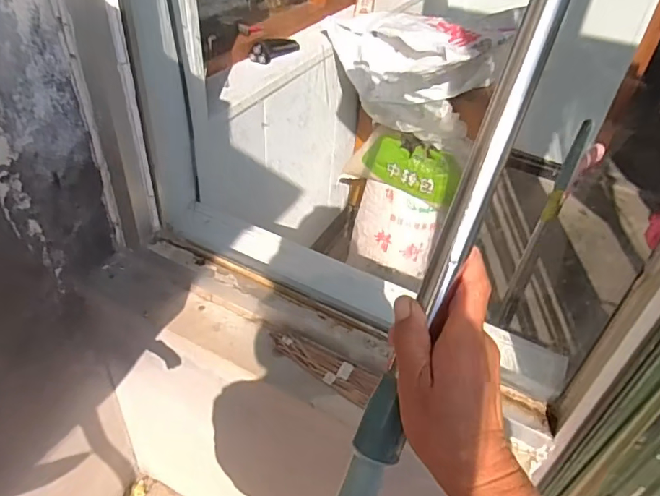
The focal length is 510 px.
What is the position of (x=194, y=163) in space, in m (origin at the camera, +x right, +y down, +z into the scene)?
(-0.280, -0.176, 1.052)

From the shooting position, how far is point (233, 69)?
1.257 m

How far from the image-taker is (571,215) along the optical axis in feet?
7.518

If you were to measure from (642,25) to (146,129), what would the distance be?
6.777 feet

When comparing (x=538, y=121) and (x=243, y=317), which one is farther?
(x=538, y=121)

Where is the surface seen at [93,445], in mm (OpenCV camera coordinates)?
(-516, 431, 1108)

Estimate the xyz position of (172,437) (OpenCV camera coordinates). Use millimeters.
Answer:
(-423, 508, 1363)

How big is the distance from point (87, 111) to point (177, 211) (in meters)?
0.286

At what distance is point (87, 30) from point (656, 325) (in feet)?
2.565

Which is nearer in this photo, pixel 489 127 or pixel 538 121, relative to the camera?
pixel 489 127

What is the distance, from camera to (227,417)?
921 millimetres

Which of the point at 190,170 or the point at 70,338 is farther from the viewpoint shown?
the point at 190,170

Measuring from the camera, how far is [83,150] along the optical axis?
81.1 centimetres

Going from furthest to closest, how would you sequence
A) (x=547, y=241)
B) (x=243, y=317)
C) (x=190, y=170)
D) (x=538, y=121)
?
(x=538, y=121) → (x=547, y=241) → (x=190, y=170) → (x=243, y=317)

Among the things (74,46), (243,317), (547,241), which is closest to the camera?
(74,46)

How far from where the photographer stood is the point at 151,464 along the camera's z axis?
135.3 centimetres

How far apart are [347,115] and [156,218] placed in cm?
95.7

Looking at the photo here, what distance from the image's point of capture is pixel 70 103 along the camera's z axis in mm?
761

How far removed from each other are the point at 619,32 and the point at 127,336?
2137mm

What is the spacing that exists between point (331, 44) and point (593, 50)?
51.72 inches

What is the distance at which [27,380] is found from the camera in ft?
2.914

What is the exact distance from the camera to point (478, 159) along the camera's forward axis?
312 mm

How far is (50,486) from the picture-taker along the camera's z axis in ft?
3.373
